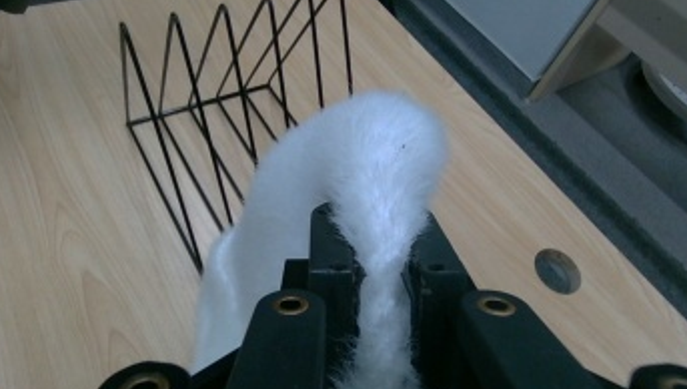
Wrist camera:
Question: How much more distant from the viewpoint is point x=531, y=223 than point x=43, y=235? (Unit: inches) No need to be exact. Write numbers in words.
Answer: Four inches

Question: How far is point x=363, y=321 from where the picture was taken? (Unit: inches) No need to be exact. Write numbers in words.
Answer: Three inches

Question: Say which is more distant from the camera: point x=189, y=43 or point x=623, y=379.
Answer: Point x=189, y=43

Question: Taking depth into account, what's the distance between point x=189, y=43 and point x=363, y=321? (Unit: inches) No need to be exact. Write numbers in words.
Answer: Twenty inches

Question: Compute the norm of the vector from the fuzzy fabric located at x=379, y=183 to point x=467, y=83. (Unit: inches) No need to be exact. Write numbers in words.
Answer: Sixty-one inches

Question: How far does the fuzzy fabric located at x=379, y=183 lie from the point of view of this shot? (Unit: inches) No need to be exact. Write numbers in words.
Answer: Four inches

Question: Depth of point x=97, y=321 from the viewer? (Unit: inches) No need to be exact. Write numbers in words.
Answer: Thirteen inches

